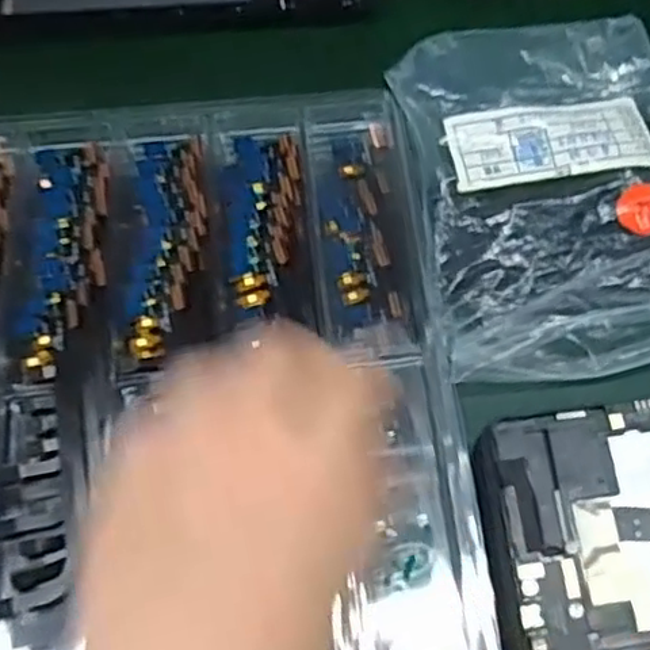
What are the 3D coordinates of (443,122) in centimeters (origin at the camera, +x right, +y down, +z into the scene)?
(5.4, -9.2, 37.4)

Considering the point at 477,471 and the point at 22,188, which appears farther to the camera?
the point at 22,188

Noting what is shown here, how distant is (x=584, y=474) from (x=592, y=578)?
38mm

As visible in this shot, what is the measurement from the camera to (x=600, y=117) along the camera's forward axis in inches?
14.99

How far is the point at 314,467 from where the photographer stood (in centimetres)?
21.6

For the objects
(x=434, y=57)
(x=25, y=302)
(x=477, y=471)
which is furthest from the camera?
(x=434, y=57)

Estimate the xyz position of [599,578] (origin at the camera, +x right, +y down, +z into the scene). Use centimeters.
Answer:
(9.8, 9.1, 29.1)

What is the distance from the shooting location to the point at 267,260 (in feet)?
1.185

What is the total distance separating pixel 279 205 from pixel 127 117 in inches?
3.52

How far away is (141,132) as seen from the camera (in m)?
0.399

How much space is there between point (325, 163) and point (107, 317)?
0.406 feet

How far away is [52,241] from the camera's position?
370 millimetres

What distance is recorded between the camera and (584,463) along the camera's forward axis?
308 mm

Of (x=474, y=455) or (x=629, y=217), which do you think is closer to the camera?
(x=474, y=455)

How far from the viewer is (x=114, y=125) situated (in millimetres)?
401

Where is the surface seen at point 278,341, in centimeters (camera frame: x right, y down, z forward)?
(-1.3, 0.5, 25.2)

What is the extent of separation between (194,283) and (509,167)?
0.148m

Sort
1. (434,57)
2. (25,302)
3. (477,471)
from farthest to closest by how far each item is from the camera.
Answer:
(434,57) → (25,302) → (477,471)

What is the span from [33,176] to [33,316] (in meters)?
0.071

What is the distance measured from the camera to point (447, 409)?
0.336 metres

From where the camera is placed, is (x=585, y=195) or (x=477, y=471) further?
(x=585, y=195)

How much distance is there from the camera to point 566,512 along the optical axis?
0.993 ft

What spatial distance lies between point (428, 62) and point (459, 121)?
0.041m
